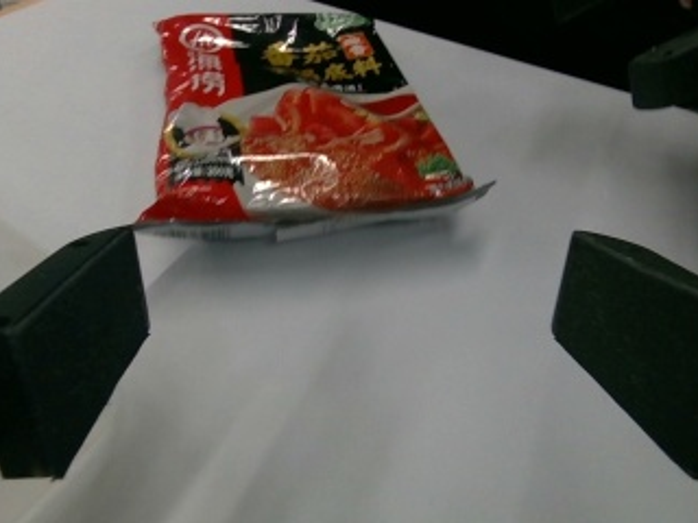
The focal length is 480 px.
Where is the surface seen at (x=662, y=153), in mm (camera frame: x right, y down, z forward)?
(192, -66, 302)

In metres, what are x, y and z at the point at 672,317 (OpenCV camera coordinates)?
(0.050, 0.009, 0.076)

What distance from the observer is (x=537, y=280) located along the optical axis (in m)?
0.225

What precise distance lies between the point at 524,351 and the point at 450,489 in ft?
0.219

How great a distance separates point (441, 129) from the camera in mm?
297

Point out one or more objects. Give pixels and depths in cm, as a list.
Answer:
- packet (304, 120): 23.5 cm

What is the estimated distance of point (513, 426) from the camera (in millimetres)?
177

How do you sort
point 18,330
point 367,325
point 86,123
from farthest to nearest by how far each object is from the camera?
point 86,123 → point 367,325 → point 18,330

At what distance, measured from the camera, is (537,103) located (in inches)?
12.89

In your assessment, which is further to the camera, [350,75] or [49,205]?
[350,75]

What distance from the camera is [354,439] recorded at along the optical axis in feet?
0.548

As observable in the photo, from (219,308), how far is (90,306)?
123mm

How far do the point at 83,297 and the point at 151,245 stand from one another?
5.95 inches

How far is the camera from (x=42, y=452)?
0.065 meters

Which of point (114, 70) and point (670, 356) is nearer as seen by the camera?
point (670, 356)

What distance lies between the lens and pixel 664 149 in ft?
1.002

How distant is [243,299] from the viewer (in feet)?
0.662
